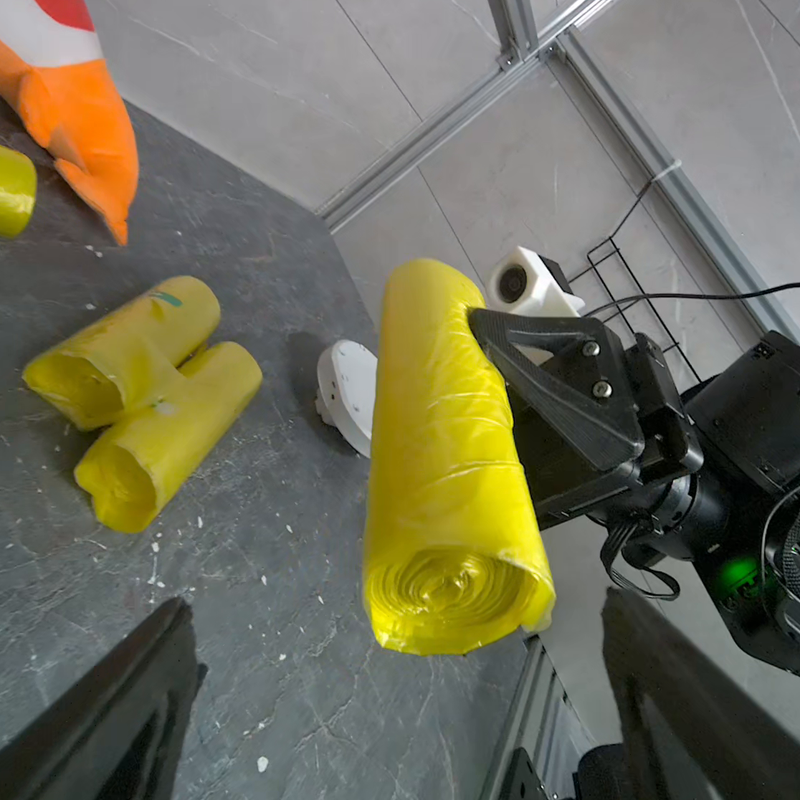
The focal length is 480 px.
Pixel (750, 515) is 28.7cm above the table.
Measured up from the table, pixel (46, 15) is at 7.7cm.
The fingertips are 20.4cm off the table.
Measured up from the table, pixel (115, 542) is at 0.0cm.
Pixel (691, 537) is 25.7cm above the table.
